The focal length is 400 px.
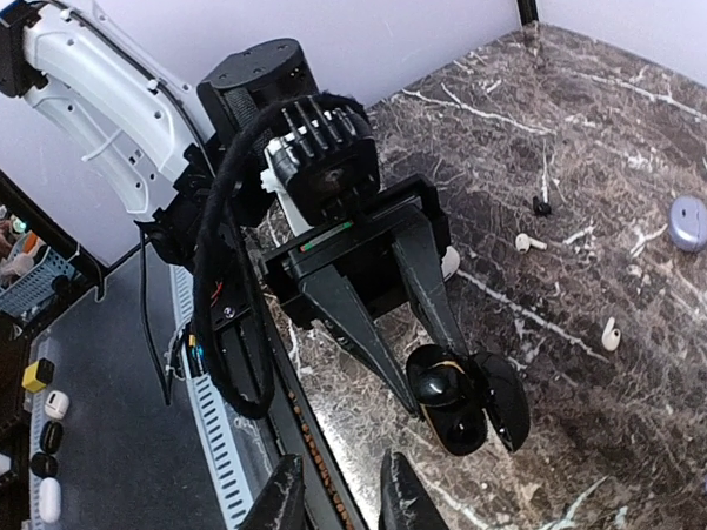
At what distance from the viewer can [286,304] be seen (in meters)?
0.211

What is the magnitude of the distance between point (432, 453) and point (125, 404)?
0.393 m

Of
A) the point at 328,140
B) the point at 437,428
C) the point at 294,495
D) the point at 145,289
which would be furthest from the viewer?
the point at 145,289

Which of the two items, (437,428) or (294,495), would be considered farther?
(437,428)

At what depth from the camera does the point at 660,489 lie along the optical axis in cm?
21.0

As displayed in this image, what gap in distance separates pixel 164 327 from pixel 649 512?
0.577 meters

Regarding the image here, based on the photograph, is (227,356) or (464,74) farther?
(464,74)

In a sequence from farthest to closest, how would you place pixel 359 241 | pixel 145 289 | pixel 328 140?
pixel 145 289 > pixel 359 241 > pixel 328 140

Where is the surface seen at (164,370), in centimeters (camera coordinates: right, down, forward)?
(-23.9, 13.4, 46.0)

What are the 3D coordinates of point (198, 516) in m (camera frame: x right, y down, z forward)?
(-0.153, 0.251, 0.327)

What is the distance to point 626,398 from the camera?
0.264 m

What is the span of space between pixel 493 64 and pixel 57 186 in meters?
0.768

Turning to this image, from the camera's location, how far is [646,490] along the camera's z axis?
0.215 meters

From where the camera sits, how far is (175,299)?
1.745ft

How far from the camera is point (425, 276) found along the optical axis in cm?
18.1

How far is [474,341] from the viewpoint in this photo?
1.144ft

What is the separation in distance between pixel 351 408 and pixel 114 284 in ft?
1.669

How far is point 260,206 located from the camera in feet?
0.950

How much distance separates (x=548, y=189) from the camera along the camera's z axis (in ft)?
1.358

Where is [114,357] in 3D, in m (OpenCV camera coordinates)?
(-0.350, 0.137, 0.511)

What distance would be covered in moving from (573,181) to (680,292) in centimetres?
17.6

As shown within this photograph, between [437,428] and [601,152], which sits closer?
[437,428]

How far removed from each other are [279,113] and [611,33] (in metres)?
0.746
